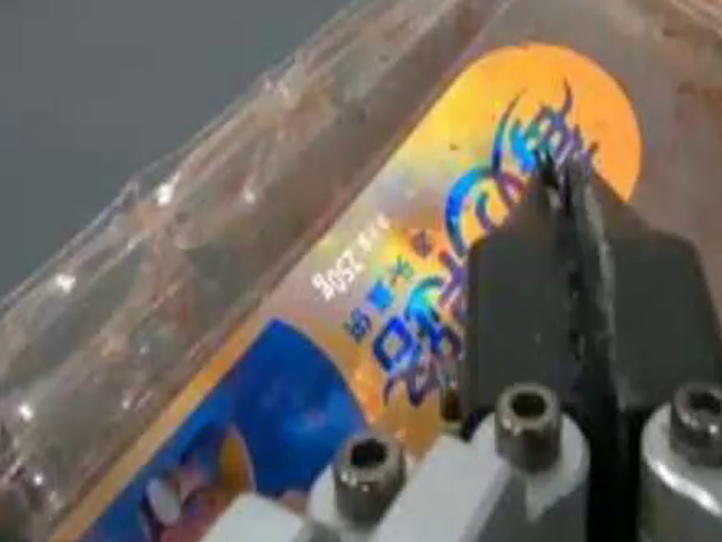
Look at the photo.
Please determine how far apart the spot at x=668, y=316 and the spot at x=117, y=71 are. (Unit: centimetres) Roughly 17.0 centimetres
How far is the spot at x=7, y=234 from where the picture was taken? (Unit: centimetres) Roughly 20.2 centimetres
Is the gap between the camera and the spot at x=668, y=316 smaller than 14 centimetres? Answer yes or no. Yes
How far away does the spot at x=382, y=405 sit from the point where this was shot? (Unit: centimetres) Roughly 12.8 centimetres
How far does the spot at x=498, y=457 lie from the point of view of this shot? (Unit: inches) Roughly 3.2 inches
